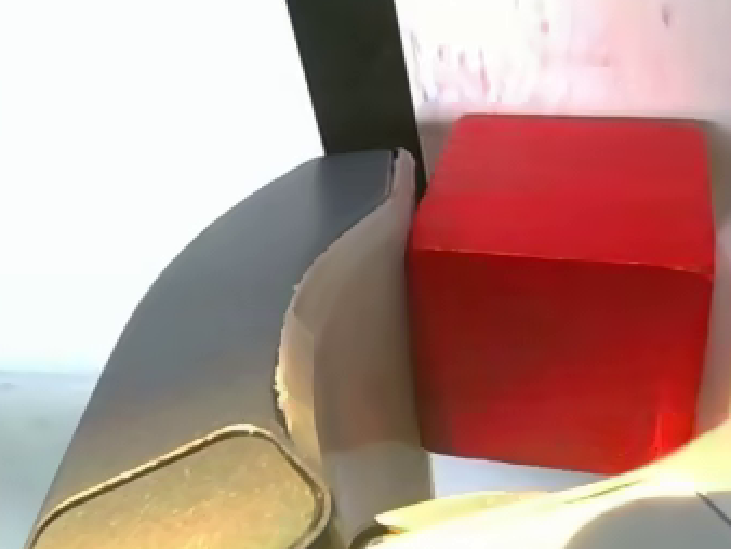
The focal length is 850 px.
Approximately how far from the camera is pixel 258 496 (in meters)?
0.070

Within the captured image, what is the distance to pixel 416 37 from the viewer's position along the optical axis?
13.6cm

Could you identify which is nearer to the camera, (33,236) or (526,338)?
(526,338)

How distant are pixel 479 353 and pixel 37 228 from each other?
4.39 inches

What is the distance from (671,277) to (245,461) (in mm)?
60

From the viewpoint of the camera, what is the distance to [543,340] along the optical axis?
11.5 centimetres

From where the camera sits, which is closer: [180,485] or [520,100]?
[180,485]

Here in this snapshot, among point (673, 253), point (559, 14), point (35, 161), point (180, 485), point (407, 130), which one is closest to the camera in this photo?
point (180, 485)

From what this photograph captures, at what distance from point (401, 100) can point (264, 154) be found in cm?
3.0

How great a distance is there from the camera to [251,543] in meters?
0.066

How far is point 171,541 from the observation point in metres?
0.068

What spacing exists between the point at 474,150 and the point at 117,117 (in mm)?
72

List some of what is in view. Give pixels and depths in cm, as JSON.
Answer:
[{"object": "plain-faced red cube", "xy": [565, 288], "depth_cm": 10.9}]

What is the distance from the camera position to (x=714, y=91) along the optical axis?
13.0 centimetres

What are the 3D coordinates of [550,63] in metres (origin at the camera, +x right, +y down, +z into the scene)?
(0.030, -0.034, 0.134)

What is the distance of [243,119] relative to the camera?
15.5 centimetres

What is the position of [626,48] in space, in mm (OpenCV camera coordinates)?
(41, -36, 129)

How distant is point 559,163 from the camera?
0.125 m
